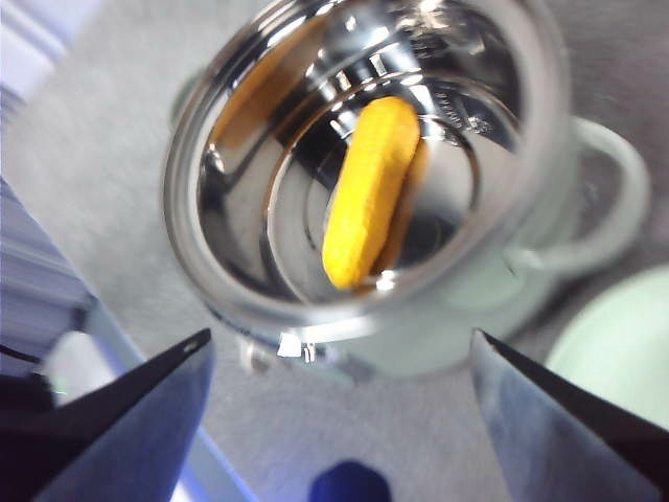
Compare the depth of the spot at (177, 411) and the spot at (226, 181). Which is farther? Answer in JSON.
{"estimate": "spot at (226, 181)"}

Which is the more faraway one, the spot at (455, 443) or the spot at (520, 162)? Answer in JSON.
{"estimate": "spot at (455, 443)"}

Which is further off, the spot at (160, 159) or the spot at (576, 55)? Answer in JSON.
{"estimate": "spot at (160, 159)"}

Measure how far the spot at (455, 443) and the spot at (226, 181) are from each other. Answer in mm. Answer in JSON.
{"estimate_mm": 230}

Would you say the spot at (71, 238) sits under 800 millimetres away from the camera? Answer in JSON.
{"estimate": true}

